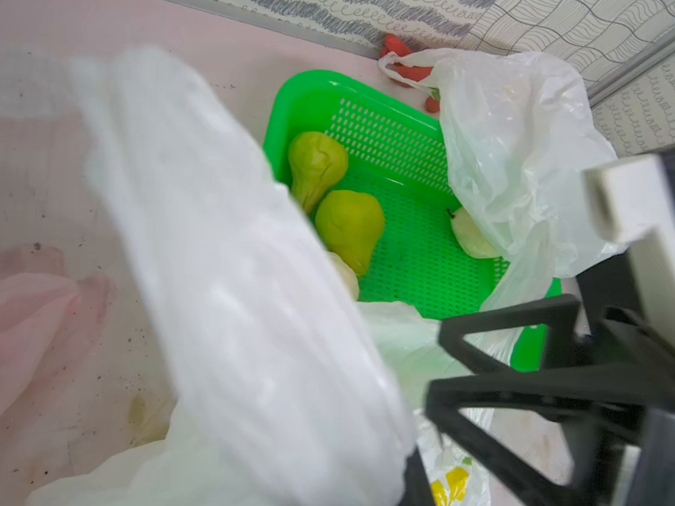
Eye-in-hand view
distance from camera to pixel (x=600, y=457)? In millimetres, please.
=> ~124mm
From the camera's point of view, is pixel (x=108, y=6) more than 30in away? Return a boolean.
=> False
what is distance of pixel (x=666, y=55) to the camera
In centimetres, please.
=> ~60.5cm
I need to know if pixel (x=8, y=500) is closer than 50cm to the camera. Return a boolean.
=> True
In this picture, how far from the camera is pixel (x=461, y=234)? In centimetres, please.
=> ~47.2cm
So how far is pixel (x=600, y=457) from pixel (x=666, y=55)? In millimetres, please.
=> ~830mm
